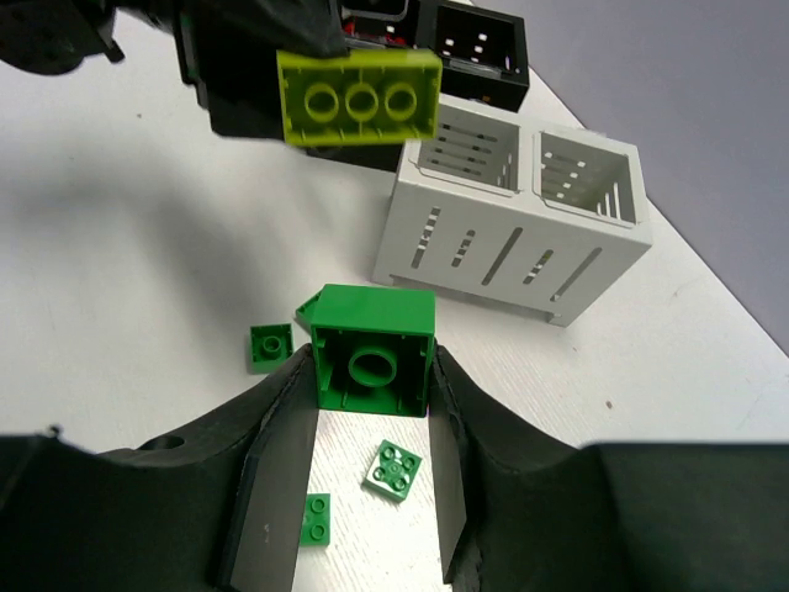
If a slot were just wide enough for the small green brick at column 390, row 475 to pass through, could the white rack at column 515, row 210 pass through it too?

no

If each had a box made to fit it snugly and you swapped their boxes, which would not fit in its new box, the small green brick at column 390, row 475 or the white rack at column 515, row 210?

the white rack

